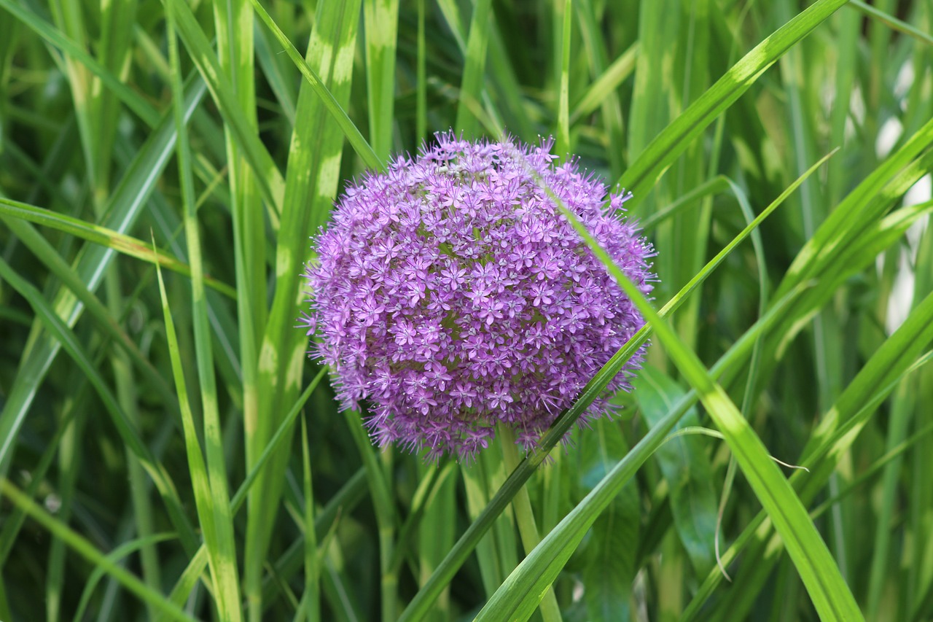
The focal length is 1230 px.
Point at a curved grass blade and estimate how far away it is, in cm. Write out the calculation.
Position in the image: (575, 412)
Opposite edges: (403, 617), (825, 158)
Apparent size = sqrt((825 - 403)^2 + (617 - 158)^2) = 624 px
Physical size: about 20.0 cm
Depth = focal length * physical size / apparent size = 1230 * 20.0 / 624 = 39.4 cm
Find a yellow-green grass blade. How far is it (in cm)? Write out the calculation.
Position in the image: (203, 375)
Opposite edges: (170, 12), (227, 618)
Apparent size = sqrt((227 - 170)^2 + (618 - 12)^2) = 609 px
Physical size: about 21.7 cm
Depth = focal length * physical size / apparent size = 1230 * 21.7 / 609 = 43.8 cm
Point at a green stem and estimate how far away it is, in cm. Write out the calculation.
Position in the image: (526, 519)
Opposite edges: (500, 424), (552, 620)
Apparent size = sqrt((552 - 500)^2 + (620 - 424)^2) = 203 px
Physical size: about 6.8 cm
Depth = focal length * physical size / apparent size = 1230 * 6.8 / 203 = 41.2 cm
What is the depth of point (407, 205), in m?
0.395
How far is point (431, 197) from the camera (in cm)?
39.6
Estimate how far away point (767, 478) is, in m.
0.341
